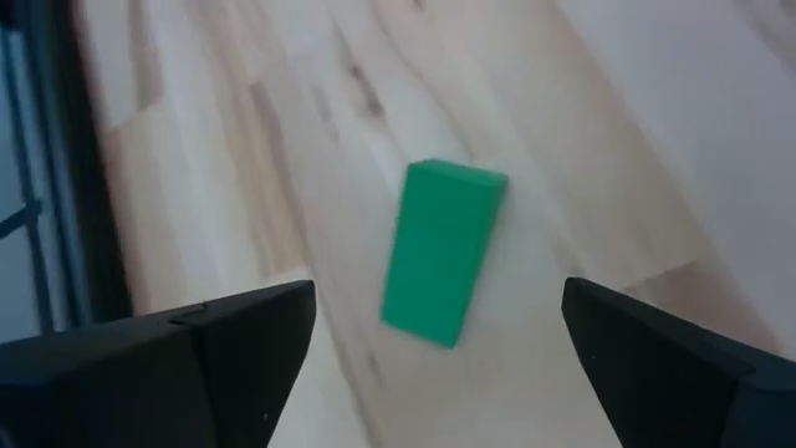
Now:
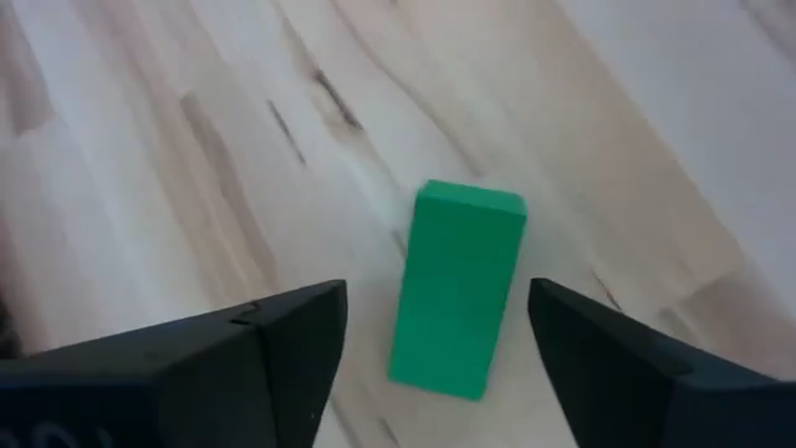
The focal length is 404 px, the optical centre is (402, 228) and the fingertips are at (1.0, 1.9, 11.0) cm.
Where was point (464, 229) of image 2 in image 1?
[444, 194]
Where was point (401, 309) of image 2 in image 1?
[393, 262]
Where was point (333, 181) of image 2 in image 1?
[356, 156]
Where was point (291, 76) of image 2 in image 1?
[333, 69]
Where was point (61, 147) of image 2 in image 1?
[167, 125]
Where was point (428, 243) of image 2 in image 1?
[414, 203]
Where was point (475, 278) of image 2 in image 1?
[450, 235]
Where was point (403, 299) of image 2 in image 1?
[395, 253]
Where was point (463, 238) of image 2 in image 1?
[442, 201]
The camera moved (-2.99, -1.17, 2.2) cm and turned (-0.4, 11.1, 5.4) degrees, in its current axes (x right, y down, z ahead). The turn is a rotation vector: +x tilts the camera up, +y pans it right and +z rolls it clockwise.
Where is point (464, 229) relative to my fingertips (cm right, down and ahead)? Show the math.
Match in image 1: (444, 194)
Lens distortion: small
Without the rotation = (444, 194) rotated by (0.4, -11.1, -5.4) degrees = (362, 191)
Disparity in x = 362 - 464 = -102 px
Pixels from centre = 362 - 402 = -40 px
Depth = (focal length · move right - pixels from centre · move ahead) / disparity = (404 · (-2.99) - (-40) · 2.2) / (-102) = (-1207.96 - (-88)) / (-102) = -1119.96 / (-102) = 11.0 cm
Right of the camera = (x - centre x) · depth / focal length = (464 - 402) · 11.0 / 404 = 1.7 cm
Down from the camera = (y - centre y) · depth / focal length = (229 - 228) · 11.0 / 404 = 0.0 cm
Offset = (right, down, depth) - fingertips = (1.7, 0.0, 11.0) - (1.0, 1.9, 11.0) = (0.7, -1.9, 0.0) cm
Is that point where the fingertips would close? maybe
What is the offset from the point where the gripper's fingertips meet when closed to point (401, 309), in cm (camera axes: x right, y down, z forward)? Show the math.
Match in image 1: (393, 262)
Lens distortion: small
Without the rotation = (393, 262) rotated by (0.4, -11.1, -5.4) degrees = (317, 264)
Disparity in x = 317 - 401 = -84 px
Pixels from centre = 317 - 402 = -85 px
Depth = (focal length · move right - pixels from centre · move ahead) / disparity = (404 · (-2.99) - (-85) · 2.2) / (-84) = (-1207.96 - (-187)) / (-84) = -1020.96 / (-84) = 12.2 cm
Right of the camera = (x - centre x) · depth / focal length = (401 - 402) · 12.2 / 404 = 0.0 cm
Down from the camera = (y - centre y) · depth / focal length = (309 - 228) · 12.2 / 404 = 2.4 cm
Offset = (right, down, depth) - fingertips = (0.0, 2.4, 12.2) - (1.0, 1.9, 11.0) = (-1.0, 0.5, 1.2) cm
Is that point where the fingertips would close? maybe
